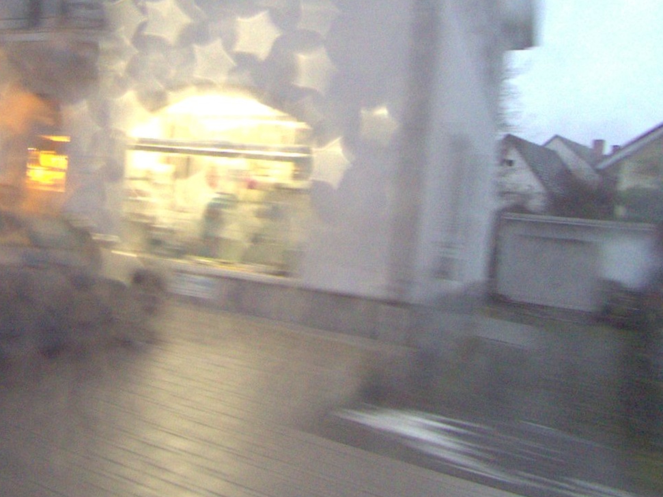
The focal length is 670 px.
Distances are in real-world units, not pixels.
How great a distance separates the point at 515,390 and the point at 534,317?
33.6 feet

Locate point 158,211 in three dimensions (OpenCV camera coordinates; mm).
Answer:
(-2924, -601, 11092)

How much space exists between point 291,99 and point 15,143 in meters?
5.12

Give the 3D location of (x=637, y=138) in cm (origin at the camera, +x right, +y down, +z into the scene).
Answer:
(1583, -563, 3890)

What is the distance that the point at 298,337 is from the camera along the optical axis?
855 cm

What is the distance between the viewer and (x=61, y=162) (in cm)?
1032

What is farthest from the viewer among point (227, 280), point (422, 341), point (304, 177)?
point (304, 177)

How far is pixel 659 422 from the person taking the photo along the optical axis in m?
7.04

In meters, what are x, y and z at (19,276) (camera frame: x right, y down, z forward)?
(-2.35, 0.21, 4.80)

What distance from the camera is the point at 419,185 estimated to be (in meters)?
8.80

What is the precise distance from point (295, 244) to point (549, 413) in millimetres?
4067

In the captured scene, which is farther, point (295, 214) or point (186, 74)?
point (295, 214)

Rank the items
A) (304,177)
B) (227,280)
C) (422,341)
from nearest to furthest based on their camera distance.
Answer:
(422,341) < (227,280) < (304,177)

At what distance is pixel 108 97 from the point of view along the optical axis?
398 inches

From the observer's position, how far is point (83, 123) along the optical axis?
10201mm

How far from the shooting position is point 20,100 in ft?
34.9

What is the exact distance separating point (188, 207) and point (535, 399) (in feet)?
19.5

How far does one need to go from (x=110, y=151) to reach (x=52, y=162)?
1596 millimetres

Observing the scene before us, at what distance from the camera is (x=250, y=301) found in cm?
931

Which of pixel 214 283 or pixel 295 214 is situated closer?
pixel 214 283

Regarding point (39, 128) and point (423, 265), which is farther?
point (39, 128)

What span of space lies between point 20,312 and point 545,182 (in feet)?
152

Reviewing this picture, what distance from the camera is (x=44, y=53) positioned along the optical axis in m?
10.4
